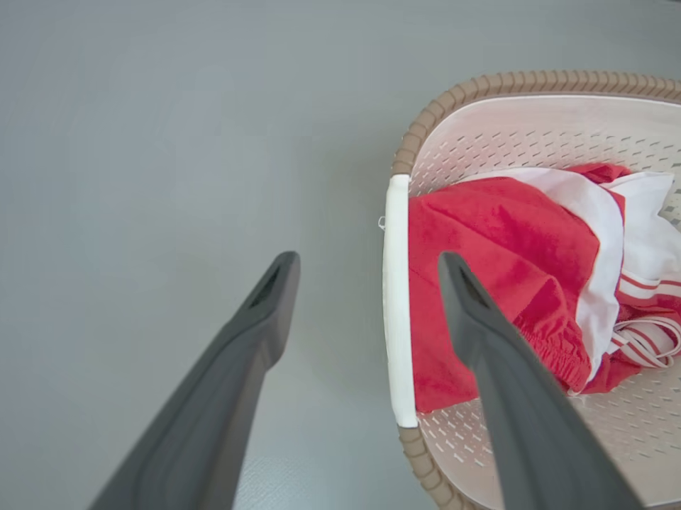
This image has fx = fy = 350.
Of the spot at (604, 427) and the spot at (476, 59), the one farther from the camera is the spot at (476, 59).
Judging by eye, the spot at (632, 212) is 26.2 cm from the camera.
Along the camera's viewing axis, the spot at (147, 275) is 29.1 cm out.
The actual distance between the spot at (632, 212) and the spot at (154, 309) is close to 39.8 cm.
Along the camera's viewing axis, the spot at (395, 33) is 31.9 cm out.
The vector from the spot at (476, 59) to the spot at (395, 33) has a length of 8.3 cm.
The distance from the camera to the spot at (231, 186) is 30.0 cm.
From the lens, the spot at (154, 309) is about 29.0 cm away.
